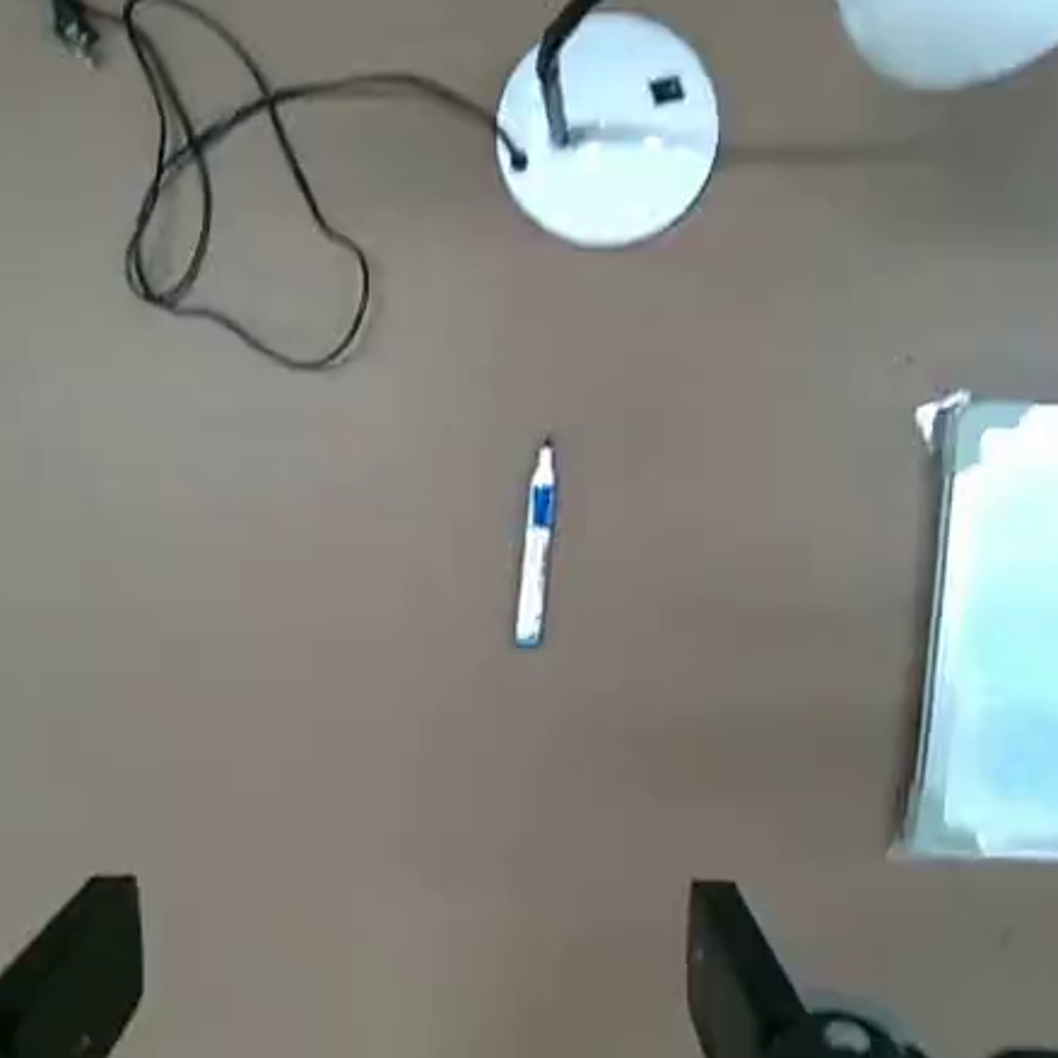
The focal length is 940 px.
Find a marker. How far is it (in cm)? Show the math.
Location: (543, 483)
Edge pixels: (527, 647), (548, 439)
Size in pixels = √((548 - 527)² + (647 - 439)²) = 209 px
True size ≈ 13.8 cm
Depth = focal length · true size / size in pixels = 940 · 13.8 / 209 = 62.1 cm
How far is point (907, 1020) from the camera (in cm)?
63.7
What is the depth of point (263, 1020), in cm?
66.6
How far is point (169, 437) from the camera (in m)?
0.631
